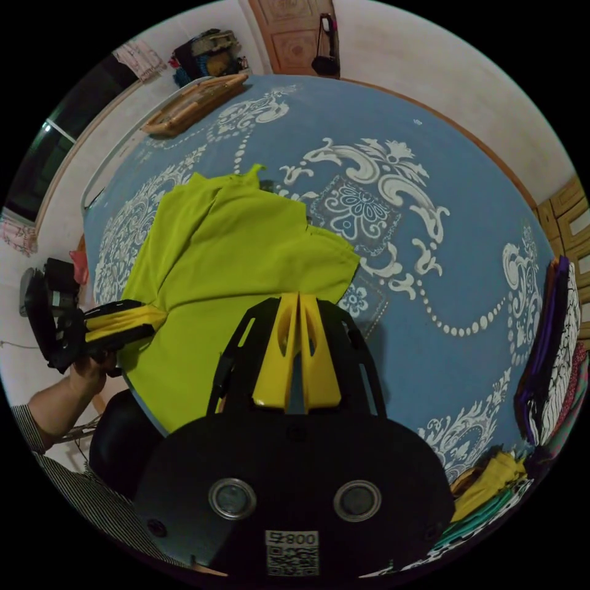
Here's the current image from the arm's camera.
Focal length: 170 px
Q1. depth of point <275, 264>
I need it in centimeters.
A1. 23.6 centimeters

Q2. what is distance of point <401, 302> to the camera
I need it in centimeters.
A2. 23.1 centimeters

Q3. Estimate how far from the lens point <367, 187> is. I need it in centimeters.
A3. 25.8 centimeters

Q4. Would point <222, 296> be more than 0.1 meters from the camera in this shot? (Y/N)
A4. Y

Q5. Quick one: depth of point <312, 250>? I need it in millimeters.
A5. 234 millimeters

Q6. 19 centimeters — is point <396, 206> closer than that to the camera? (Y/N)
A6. N

